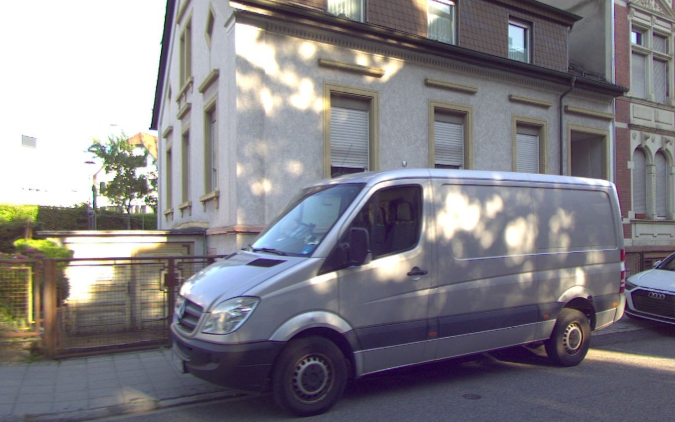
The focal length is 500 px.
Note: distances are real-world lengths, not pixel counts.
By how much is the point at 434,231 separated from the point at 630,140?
13.9m

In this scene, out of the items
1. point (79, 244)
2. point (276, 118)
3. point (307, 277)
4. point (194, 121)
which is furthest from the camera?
point (194, 121)

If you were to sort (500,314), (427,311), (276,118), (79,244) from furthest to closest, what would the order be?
(79,244), (276,118), (500,314), (427,311)

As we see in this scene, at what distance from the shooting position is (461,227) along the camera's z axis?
5.28 meters

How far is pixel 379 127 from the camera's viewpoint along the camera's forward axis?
1137cm

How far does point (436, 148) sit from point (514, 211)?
22.1ft

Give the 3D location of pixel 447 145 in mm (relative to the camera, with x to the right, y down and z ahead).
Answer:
(2761, -1581, 12462)

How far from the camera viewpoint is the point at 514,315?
564 centimetres

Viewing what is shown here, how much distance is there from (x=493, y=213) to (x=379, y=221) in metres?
1.31

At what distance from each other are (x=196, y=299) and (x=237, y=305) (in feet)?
1.57

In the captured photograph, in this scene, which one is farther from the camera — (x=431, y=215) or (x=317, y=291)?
(x=431, y=215)

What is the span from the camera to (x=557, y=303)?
6017 millimetres

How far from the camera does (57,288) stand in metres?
7.52

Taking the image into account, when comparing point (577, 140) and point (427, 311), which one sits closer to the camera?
point (427, 311)

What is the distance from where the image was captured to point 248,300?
169 inches

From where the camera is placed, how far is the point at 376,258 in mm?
4760

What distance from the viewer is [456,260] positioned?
17.2 ft

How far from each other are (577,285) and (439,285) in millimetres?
2289

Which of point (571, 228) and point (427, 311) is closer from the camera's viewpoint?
point (427, 311)

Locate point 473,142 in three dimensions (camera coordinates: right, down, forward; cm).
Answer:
(348, -169, 1267)

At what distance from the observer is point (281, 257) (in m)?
4.56

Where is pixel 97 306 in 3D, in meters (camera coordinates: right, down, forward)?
(-5.24, 2.02, 11.17)

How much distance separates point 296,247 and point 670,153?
17.4 metres
